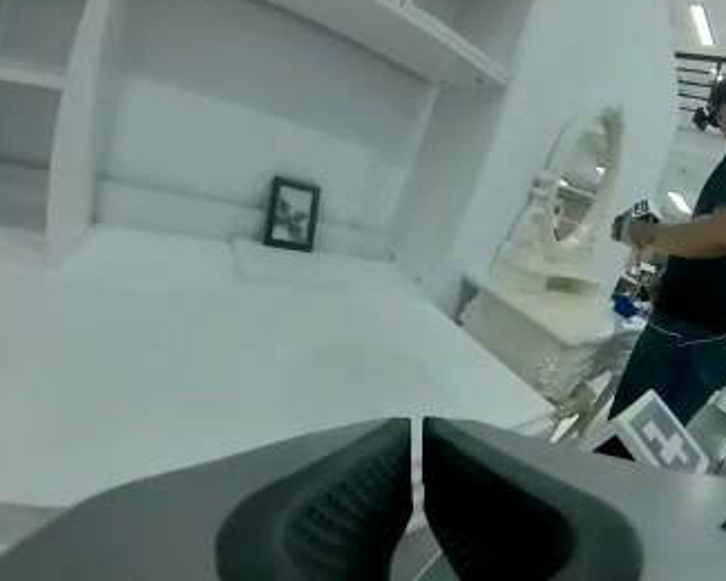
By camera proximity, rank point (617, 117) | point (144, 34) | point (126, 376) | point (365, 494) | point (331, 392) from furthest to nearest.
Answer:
point (617, 117) > point (144, 34) > point (331, 392) > point (126, 376) > point (365, 494)

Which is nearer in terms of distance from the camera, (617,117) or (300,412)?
(300,412)

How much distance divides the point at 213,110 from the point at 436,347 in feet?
2.15

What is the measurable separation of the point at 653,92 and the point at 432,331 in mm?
2050

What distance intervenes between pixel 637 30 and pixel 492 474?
2.08 m

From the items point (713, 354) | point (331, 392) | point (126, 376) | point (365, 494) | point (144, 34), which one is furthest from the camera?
point (713, 354)

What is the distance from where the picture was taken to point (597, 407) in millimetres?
1423

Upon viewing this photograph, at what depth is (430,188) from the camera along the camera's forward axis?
2.675ft

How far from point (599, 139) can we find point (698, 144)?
3661 millimetres

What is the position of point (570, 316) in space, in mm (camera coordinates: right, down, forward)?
(727, 105, 1058)

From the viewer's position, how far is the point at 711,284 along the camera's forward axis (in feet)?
1.94

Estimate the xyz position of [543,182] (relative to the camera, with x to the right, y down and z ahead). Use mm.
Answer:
(686, -411, 1130)

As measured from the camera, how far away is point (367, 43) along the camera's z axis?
64.5cm

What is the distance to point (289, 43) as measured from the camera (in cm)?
62.1

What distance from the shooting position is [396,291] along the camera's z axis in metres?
0.78

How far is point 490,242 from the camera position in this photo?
46.84 inches

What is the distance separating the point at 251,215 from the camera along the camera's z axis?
2.467 feet

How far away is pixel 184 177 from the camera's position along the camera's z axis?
0.67 m

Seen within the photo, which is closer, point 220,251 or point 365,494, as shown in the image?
point 365,494

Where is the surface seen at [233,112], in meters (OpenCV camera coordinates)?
(-0.285, -0.368, 0.652)

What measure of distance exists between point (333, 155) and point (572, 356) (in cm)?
89.7

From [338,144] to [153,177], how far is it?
0.42 m

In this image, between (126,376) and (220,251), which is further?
(220,251)
